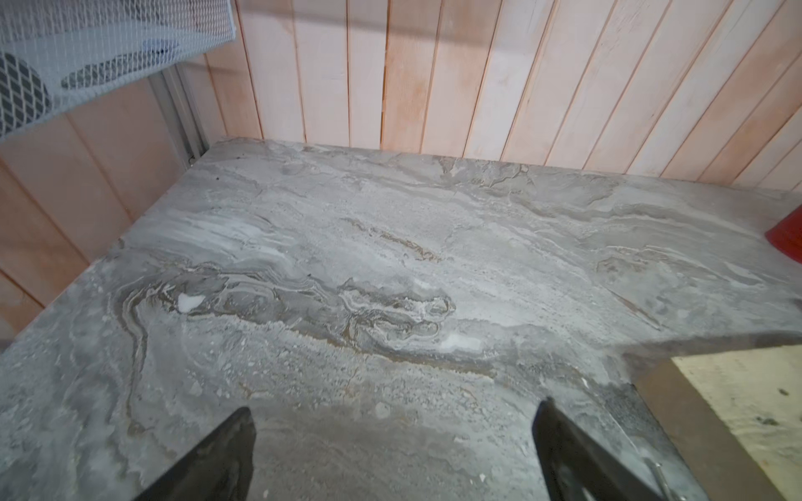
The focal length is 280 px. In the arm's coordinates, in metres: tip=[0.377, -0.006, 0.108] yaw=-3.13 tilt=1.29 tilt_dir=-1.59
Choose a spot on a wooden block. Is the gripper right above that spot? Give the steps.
Wooden block: at (722, 401)
Going straight down, the gripper lands at: (380, 482)
Error right in the picture ≈ 0.213 m
Error up in the picture ≈ 0.035 m
Picture right, in the arm's axes = (cos(yaw), sin(yaw)) = (cos(-3.13), sin(-3.13)) = (-1.000, -0.012)
Picture up, in the arm's axes = (-sin(yaw), cos(yaw)) = (0.012, -1.000)
Move = error right × picture right + error up × picture up = 0.213 × (-1.000, -0.012) + 0.035 × (0.012, -1.000) = (-0.213, -0.038) m
Target = tip + move = (0.377, -0.006) + (-0.213, -0.038) = (0.164, -0.044) m
Distance to move = √((-0.213)² + (-0.038)²) = 0.216 m
Lined up (within 0.02 m)? 0.216 ≥ 0.02, so no
